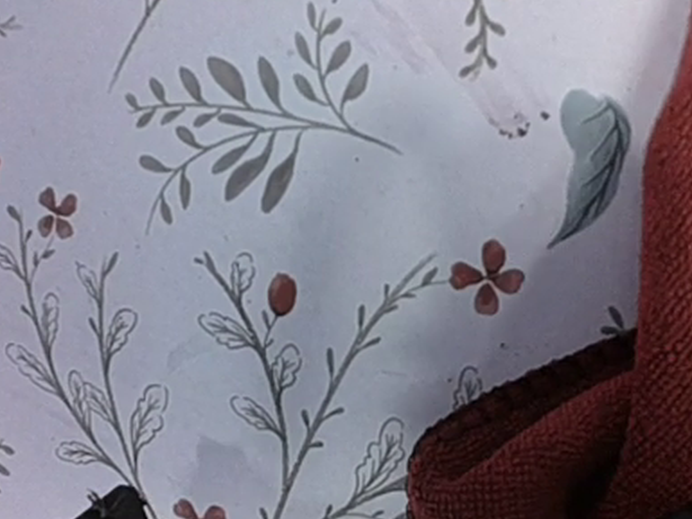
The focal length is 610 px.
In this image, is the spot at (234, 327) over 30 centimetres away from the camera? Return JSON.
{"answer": false}

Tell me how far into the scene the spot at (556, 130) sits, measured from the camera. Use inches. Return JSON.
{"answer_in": 4.0}

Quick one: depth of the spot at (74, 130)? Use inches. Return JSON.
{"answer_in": 4.8}

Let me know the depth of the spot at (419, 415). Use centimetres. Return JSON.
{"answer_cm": 11.3}

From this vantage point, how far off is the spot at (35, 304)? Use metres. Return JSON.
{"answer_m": 0.130}

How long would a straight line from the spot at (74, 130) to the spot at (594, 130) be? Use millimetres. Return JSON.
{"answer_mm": 106}

